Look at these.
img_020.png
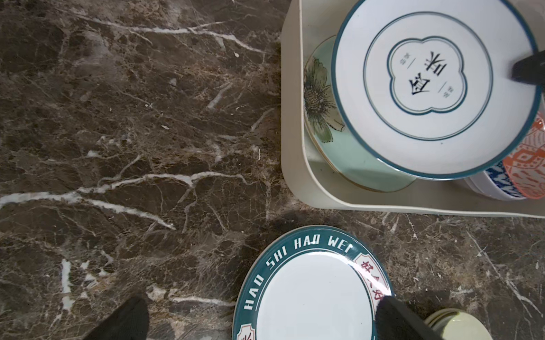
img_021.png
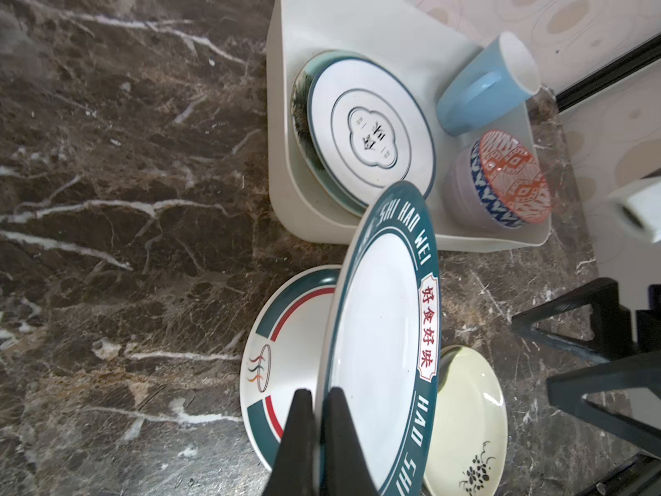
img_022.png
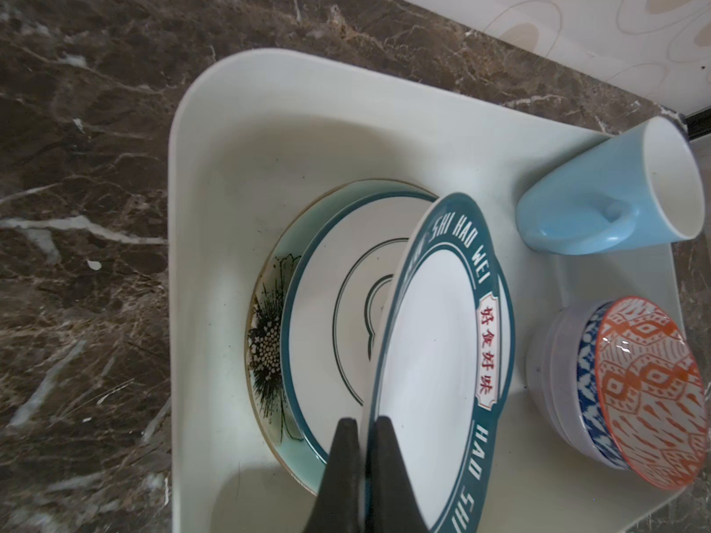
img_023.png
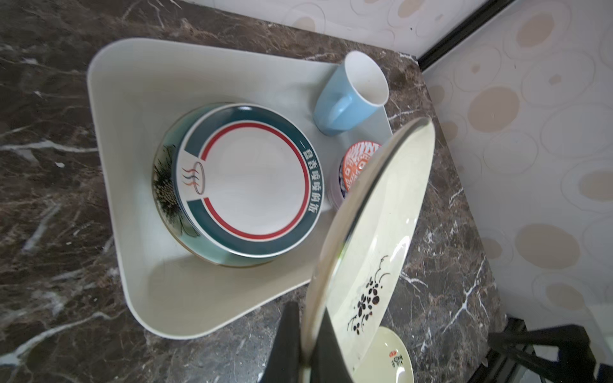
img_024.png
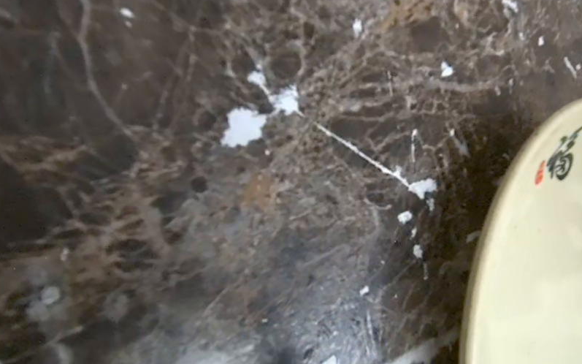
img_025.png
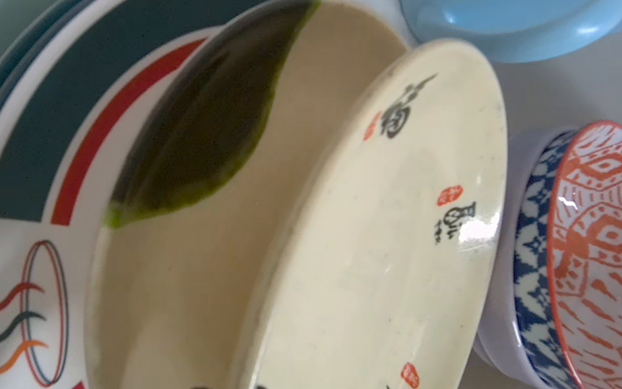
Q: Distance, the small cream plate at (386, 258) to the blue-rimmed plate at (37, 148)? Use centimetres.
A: 11.4 centimeters
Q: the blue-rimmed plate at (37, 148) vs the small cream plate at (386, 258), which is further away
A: the small cream plate
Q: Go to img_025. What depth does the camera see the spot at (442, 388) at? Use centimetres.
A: 19.1 centimeters
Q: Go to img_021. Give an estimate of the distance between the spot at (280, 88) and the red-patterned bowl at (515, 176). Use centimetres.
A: 32.7 centimeters
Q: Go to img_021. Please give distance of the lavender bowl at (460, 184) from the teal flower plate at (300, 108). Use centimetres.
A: 20.3 centimeters
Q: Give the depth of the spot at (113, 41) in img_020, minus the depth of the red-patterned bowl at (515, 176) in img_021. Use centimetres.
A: -13.9 centimeters
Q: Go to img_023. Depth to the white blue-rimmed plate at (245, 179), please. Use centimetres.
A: 27.7 centimeters
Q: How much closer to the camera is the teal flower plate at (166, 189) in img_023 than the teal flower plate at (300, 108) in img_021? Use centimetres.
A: 4.9 centimeters
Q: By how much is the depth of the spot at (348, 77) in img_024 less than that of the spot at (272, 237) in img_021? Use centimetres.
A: 14.3 centimeters
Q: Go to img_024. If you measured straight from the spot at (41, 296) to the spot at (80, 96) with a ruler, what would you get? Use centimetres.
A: 3.4 centimeters
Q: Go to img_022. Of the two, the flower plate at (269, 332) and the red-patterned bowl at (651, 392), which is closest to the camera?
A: the flower plate
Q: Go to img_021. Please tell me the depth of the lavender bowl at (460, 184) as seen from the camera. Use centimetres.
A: 34.1 centimeters
